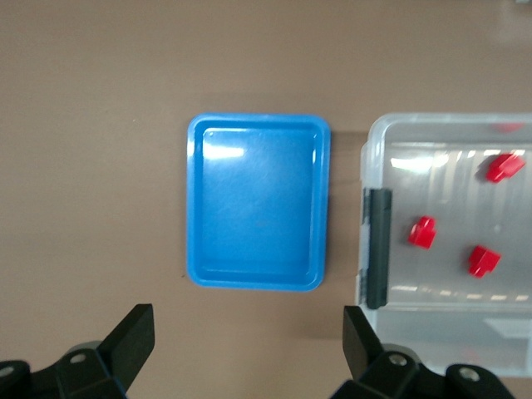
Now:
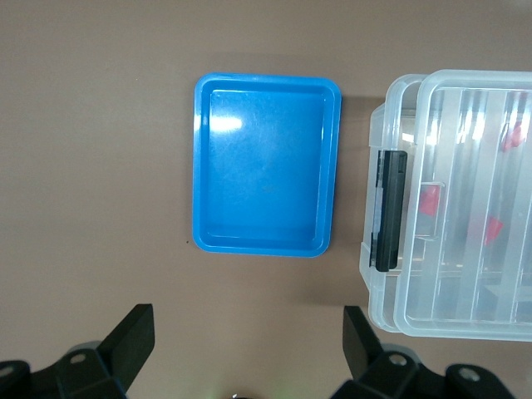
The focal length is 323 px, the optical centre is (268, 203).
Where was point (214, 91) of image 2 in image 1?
[206, 130]
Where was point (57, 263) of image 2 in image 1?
[55, 298]
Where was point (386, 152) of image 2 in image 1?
[370, 190]
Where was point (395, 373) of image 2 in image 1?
on the gripper
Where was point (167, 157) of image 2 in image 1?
[162, 193]
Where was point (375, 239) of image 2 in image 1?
[364, 276]
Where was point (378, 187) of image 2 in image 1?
[365, 224]
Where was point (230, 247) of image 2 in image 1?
[224, 281]
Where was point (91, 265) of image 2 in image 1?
[88, 300]
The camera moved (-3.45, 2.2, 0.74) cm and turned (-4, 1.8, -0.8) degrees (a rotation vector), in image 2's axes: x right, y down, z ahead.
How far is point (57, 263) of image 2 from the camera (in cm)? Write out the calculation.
Match in image 1: (55, 298)
Lens distortion: small
Corrected for the turn = (55, 298) rotated by (4, -1.8, 0.8) degrees = (43, 273)
Disparity in x = 43 - 57 = -14 px
Pixels from centre = 43 - 268 = -225 px
Depth = (focal length * move right - pixels from centre * move ahead) / disparity = (323 * (-3.45) - (-225) * 0.74) / (-14) = (-1114.35 - (-166.5)) / (-14) = -947.85 / (-14) = 67.7 cm
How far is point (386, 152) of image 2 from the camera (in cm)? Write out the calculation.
Match in image 1: (370, 190)
Lens distortion: small
Corrected for the turn = (370, 190) rotated by (4, -1.8, 0.8) degrees = (360, 169)
Disparity in x = 360 - 386 = -26 px
Pixels from centre = 360 - 268 = 92 px
Depth = (focal length * move right - pixels from centre * move ahead) / disparity = (323 * (-3.45) - 92 * 0.74) / (-26) = (-1114.35 - 68.08) / (-26) = -1182.43 / (-26) = 45.5 cm
